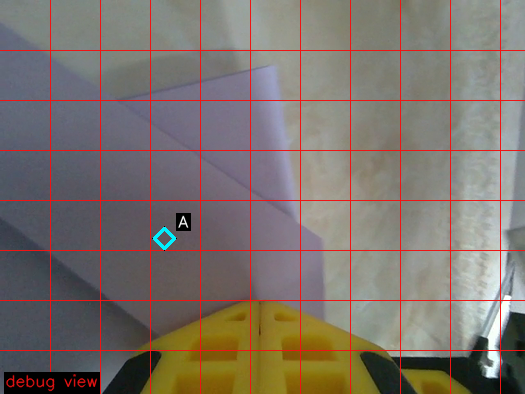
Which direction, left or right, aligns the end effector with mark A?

My answer: left.

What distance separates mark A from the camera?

Depth: 0.074 m.

